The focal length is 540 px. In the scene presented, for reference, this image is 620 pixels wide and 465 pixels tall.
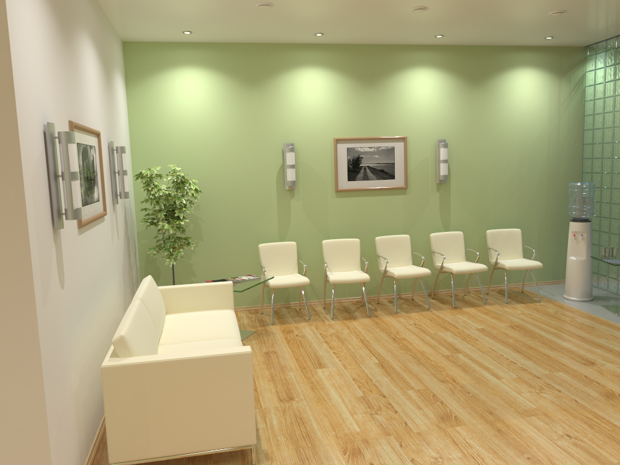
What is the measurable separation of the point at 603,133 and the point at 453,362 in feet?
14.1

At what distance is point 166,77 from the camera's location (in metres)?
6.44

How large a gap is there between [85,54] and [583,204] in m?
5.86

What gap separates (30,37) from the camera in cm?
273

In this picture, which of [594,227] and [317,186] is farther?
[594,227]

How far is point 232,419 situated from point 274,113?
4.35m

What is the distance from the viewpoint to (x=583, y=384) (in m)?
4.38

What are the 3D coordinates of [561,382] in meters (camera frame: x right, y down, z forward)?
(2.07, 1.24, 4.41)

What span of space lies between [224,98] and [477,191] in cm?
363

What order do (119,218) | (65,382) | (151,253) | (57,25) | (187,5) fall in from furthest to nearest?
(151,253) > (119,218) > (187,5) > (57,25) > (65,382)

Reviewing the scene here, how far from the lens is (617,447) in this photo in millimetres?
3413

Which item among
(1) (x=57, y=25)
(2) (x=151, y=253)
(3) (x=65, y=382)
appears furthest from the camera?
(2) (x=151, y=253)

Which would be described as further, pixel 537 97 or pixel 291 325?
pixel 537 97

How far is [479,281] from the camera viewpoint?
691 centimetres

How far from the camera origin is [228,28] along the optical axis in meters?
5.85

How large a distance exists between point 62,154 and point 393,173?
193 inches

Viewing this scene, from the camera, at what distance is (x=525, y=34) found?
6643mm

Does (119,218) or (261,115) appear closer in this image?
(119,218)

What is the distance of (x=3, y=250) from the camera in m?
2.51

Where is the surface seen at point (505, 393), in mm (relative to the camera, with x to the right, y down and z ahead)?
(1553, 1274, 4257)

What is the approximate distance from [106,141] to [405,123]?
389 centimetres

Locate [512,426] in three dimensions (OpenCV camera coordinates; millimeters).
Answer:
(1405, 1346, 3725)

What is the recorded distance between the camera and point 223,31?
5974 mm
